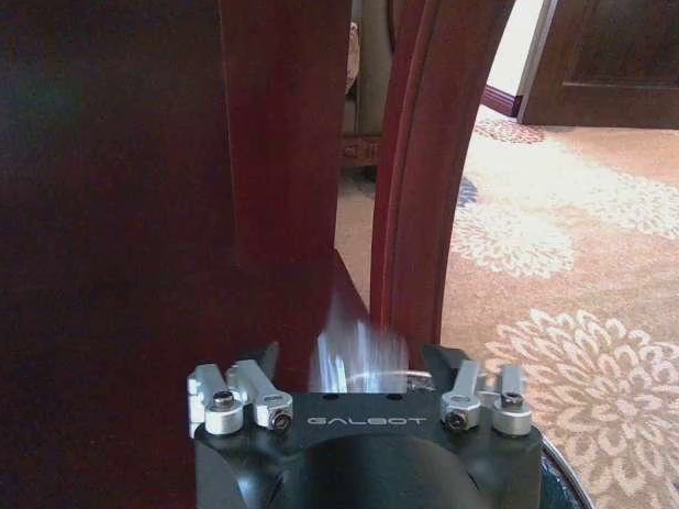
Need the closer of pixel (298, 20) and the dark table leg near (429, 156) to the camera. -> The dark table leg near (429, 156)
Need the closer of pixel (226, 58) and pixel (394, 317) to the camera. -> Pixel (394, 317)
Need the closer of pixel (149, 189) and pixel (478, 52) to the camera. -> Pixel (478, 52)
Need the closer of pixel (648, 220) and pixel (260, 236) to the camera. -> Pixel (260, 236)
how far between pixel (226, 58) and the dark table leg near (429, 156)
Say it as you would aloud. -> Thirty-nine centimetres
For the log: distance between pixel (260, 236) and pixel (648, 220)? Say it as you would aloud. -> One hundred nine centimetres
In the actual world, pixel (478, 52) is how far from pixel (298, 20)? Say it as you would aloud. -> Thirty-seven centimetres
